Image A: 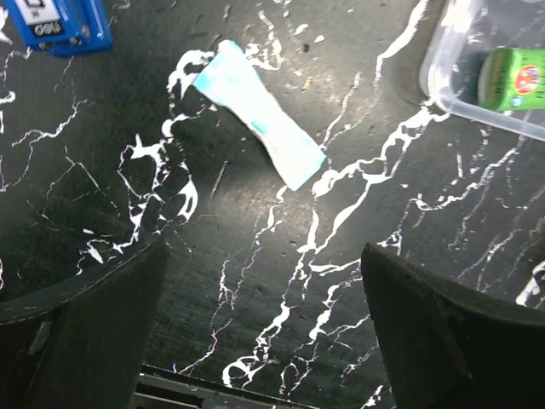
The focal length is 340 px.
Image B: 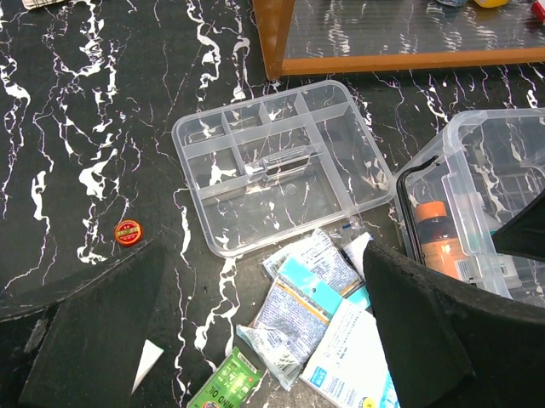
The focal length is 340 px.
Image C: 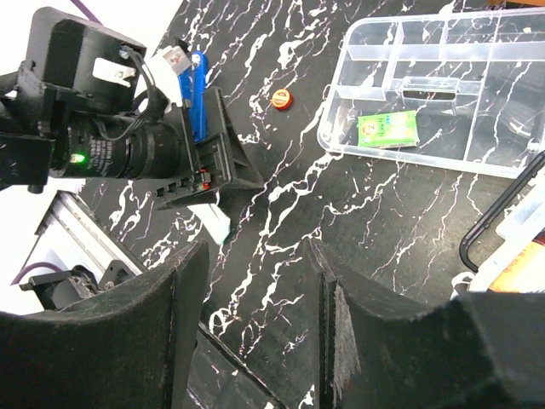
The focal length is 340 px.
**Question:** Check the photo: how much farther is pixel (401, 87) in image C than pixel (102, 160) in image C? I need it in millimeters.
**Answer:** About 85 mm.

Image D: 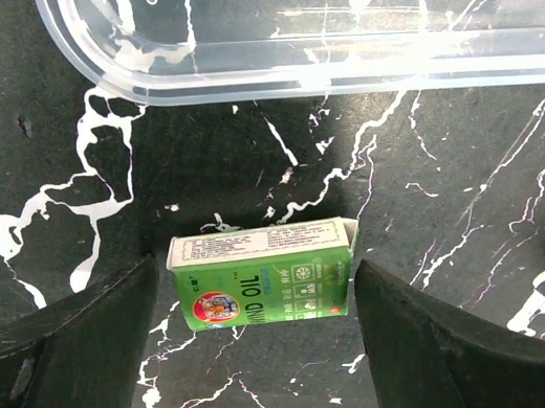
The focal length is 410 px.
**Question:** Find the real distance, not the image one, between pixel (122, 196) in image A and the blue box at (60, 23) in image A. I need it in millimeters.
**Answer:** About 95 mm.

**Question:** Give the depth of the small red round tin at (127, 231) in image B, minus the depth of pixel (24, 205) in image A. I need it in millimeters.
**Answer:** 128 mm.

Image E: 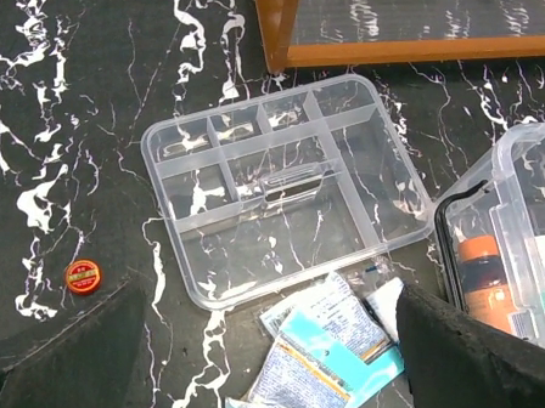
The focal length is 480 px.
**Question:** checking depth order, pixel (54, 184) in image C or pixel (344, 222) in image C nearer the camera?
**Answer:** Pixel (344, 222) in image C.

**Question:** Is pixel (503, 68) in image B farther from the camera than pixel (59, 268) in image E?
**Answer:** Yes.

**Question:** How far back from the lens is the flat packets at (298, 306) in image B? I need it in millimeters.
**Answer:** About 306 mm.

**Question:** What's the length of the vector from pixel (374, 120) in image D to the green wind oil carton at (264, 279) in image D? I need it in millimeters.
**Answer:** About 59 mm.

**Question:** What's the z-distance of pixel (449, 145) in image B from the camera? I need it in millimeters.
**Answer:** About 259 mm.

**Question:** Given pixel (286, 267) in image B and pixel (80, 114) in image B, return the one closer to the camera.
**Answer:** Pixel (286, 267) in image B.

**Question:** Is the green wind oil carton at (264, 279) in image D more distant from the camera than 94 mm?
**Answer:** Yes.

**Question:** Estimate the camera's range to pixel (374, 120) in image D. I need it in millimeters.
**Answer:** About 124 mm.

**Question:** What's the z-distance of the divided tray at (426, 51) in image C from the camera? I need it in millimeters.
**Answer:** About 355 mm.

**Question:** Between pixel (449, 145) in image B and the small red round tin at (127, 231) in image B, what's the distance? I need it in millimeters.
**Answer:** About 293 mm.

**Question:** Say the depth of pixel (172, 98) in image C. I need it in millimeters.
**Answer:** About 331 mm.

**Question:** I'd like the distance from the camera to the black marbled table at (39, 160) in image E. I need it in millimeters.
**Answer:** About 384 mm.

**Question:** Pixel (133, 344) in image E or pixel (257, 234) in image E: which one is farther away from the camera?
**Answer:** Pixel (257, 234) in image E.

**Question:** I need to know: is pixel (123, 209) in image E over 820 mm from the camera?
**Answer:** No.

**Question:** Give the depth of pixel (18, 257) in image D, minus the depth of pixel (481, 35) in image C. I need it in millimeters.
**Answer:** -196 mm.

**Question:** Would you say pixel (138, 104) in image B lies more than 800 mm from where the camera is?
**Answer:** No.

